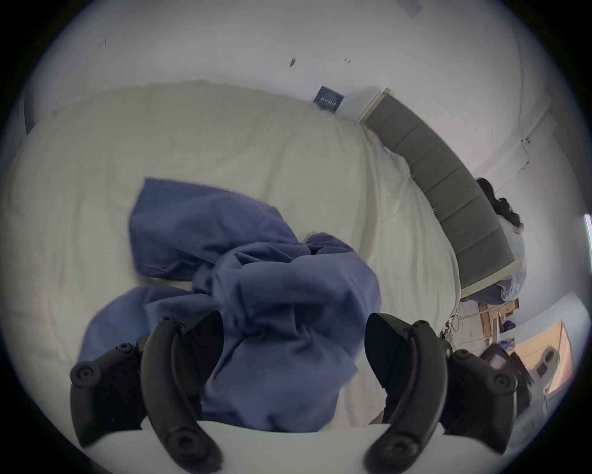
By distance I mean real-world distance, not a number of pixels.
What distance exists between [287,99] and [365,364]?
94.7 centimetres

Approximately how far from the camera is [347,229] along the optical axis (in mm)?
349

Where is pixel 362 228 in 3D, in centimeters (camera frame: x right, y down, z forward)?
(14.8, -2.1, 37.5)

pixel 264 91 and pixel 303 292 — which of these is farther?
pixel 264 91

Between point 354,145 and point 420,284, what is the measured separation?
0.56 meters

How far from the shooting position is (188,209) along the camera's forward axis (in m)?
0.19

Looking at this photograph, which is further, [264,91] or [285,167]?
[264,91]

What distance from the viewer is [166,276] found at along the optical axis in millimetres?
166

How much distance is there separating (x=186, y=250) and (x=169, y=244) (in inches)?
0.90

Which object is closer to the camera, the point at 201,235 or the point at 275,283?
the point at 275,283

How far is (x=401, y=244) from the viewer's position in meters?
0.43

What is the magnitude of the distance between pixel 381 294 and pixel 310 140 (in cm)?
45.3

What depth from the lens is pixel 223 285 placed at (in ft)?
0.44

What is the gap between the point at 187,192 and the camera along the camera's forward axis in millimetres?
210

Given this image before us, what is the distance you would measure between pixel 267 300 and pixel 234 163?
0.27m

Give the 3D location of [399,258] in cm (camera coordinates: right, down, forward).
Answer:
(26.3, 5.2, 39.7)

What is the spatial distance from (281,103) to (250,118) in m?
0.28

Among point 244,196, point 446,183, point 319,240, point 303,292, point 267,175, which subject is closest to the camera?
point 303,292

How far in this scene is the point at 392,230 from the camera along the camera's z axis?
437 millimetres

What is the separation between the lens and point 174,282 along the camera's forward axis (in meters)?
0.17

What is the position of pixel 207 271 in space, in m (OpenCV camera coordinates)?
(-0.101, 0.038, 0.179)

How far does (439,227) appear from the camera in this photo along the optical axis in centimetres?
60.0

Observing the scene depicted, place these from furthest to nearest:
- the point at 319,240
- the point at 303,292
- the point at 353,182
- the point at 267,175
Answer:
the point at 353,182 > the point at 267,175 > the point at 319,240 > the point at 303,292
